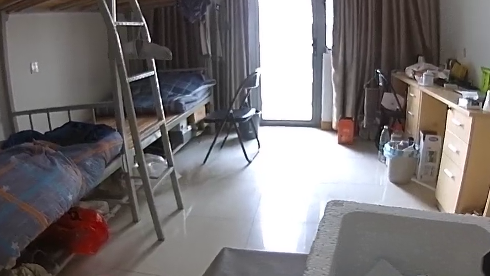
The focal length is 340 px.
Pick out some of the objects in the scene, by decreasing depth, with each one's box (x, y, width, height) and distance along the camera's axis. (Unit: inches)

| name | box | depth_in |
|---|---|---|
| plaid blanket | [131, 70, 84, 45] | 120.8 |
| black folding chair | [202, 69, 58, 95] | 115.9 |
| white trash bin | [384, 143, 35, 41] | 95.7 |
| red plastic bag | [41, 207, 68, 47] | 59.3 |

